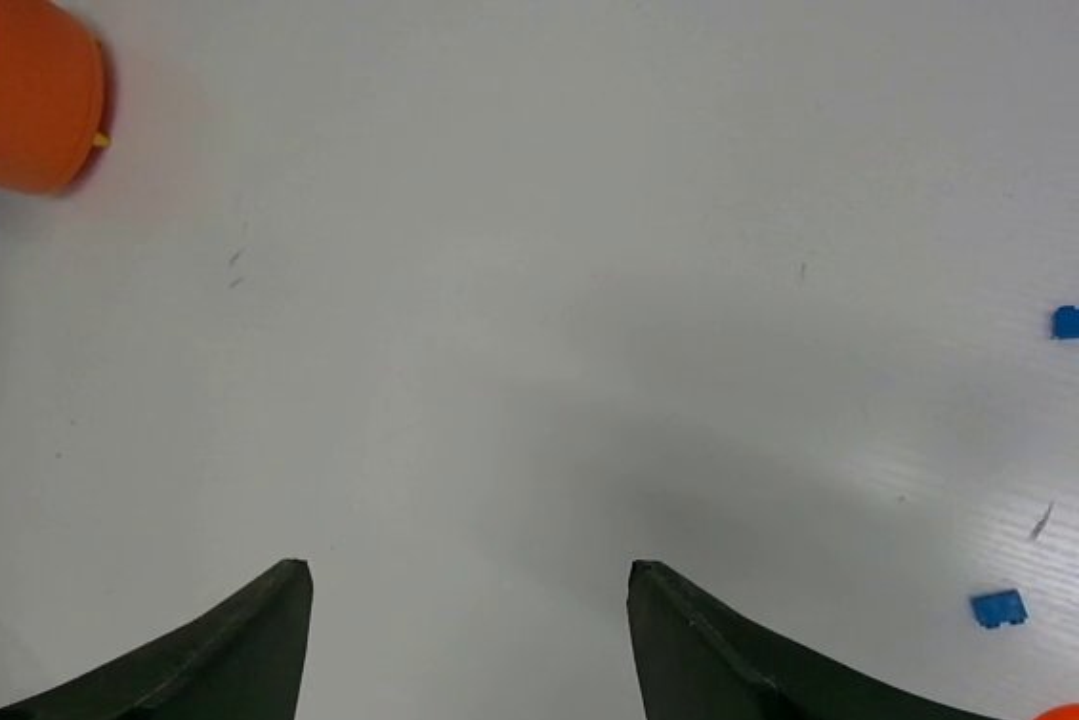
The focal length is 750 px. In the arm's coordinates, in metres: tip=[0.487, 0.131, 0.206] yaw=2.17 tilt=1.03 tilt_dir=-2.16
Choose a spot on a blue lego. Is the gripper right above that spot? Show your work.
Blue lego: at (995, 610)
Spot straight below the gripper: (733, 541)
Gap right in the picture ~ 0.097 m
Gap up in the picture ~ -0.024 m
Picture right, in the arm's axes = (cos(yaw), sin(yaw)) = (cos(2.17), sin(2.17)) = (-0.564, 0.826)
Picture up, in the arm's axes = (-sin(yaw), cos(yaw)) = (-0.826, -0.564)
Move = gap right * picture right + gap up * picture up = 0.097 * (-0.564, 0.826) + (-0.024) * (-0.826, -0.564) = (-0.035, 0.094) m
Goal = tip + move = (0.487, 0.131) + (-0.035, 0.094) = (0.452, 0.225) m
Distance to move = sqrt((-0.035)**2 + 0.094**2) = 0.100 m
Lined up (within 0.02 m)? 0.100 >= 0.02, so no
